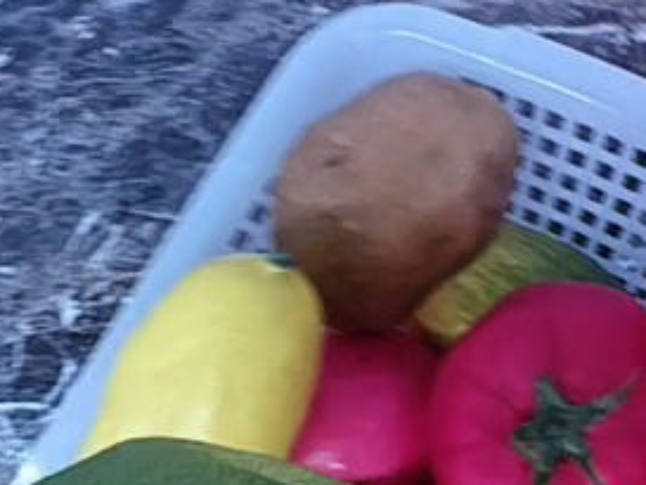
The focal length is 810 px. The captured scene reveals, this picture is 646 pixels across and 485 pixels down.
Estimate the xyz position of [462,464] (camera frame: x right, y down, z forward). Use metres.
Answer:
(0.039, 0.060, 0.216)

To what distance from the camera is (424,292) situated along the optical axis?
25.2 centimetres

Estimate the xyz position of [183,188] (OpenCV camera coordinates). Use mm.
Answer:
(-65, -26, 377)

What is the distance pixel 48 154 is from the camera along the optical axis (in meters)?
0.400

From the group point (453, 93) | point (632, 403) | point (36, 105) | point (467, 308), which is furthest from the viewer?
point (36, 105)

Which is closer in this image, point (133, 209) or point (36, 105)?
point (133, 209)

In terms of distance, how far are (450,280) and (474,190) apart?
4.5 centimetres

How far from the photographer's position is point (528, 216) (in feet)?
1.004

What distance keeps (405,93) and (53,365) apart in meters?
0.216

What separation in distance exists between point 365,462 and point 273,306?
0.071 meters

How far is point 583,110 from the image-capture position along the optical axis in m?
0.244

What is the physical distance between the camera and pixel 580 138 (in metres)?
0.256

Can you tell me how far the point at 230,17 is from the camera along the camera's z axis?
1.327ft

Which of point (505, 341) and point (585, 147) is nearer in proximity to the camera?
point (505, 341)

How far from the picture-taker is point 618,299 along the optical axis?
21.7 centimetres

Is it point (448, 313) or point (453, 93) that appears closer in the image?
point (453, 93)

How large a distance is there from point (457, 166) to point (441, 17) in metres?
0.056

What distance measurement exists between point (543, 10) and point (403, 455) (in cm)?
23.1

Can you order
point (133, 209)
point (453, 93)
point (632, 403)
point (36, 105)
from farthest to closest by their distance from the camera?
1. point (36, 105)
2. point (133, 209)
3. point (453, 93)
4. point (632, 403)

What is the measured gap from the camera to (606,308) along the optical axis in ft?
0.702

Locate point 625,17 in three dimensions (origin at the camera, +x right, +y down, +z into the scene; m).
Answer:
(0.147, -0.105, 0.362)

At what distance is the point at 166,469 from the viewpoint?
8.4cm

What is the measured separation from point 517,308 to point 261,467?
0.487 feet
